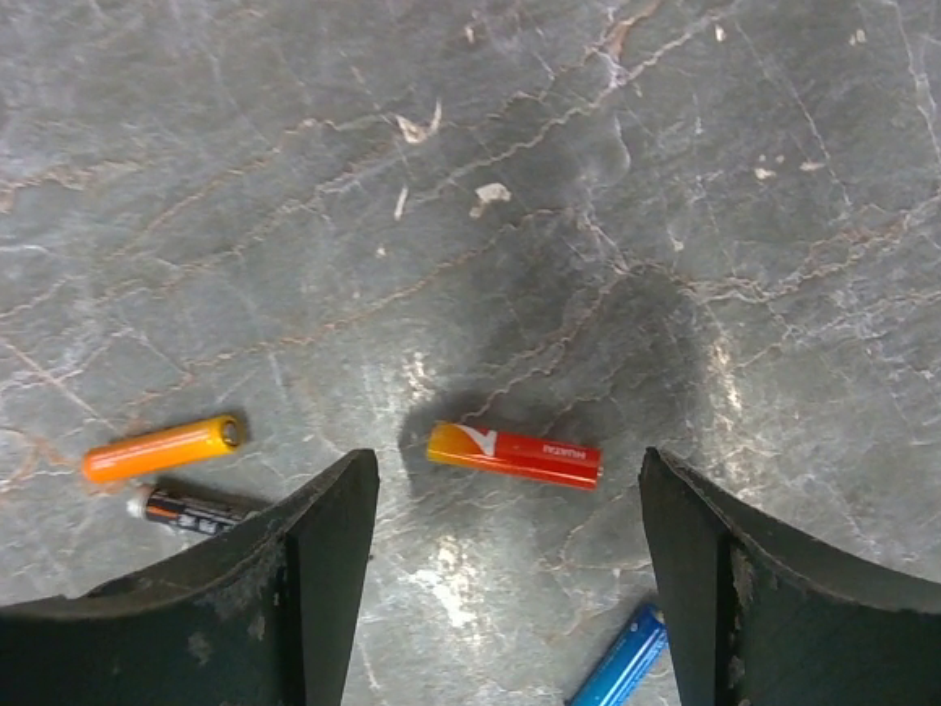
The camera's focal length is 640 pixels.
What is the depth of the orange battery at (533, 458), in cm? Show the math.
Real span ≈ 4.3 cm
Opposite edges: (430, 439), (599, 470)
Span in pixels = √((599 − 430)² + (470 − 439)²) = 172 px
Distance from the camera = focal length × real span / span in pixels = 640 × 4.3 / 172 = 16.0 cm
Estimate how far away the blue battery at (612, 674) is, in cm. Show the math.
Real span ≈ 1.1 cm
Opposite edges: (598, 664), (634, 690)
Span in pixels = √((634 − 598)² + (690 − 664)²) = 44 px
Distance from the camera = focal length × real span / span in pixels = 640 × 1.1 / 44 = 16.0 cm
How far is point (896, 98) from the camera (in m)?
0.14
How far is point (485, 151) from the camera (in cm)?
15.4
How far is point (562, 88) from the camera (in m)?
0.15
